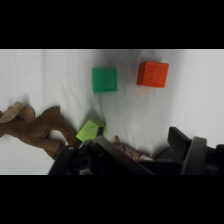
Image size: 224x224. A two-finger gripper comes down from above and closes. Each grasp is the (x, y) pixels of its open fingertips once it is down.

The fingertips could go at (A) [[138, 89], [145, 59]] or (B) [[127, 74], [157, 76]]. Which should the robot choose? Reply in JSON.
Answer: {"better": "A", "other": "finger_hits_object"}

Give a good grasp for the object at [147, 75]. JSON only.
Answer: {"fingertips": [[146, 93], [153, 57]]}

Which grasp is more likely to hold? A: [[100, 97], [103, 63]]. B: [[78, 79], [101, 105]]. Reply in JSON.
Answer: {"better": "A", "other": "slips"}

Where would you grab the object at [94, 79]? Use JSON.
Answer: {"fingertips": [[89, 81], [120, 80]]}

